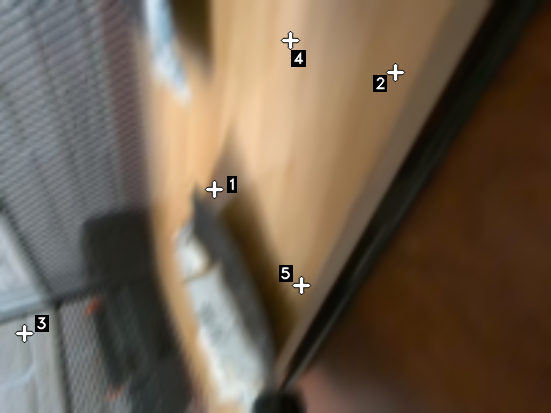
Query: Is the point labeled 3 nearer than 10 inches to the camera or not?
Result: no
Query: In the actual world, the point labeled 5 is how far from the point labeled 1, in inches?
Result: 1.7 inches
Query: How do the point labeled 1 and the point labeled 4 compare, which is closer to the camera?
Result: the point labeled 4
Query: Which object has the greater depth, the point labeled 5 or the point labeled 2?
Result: the point labeled 5
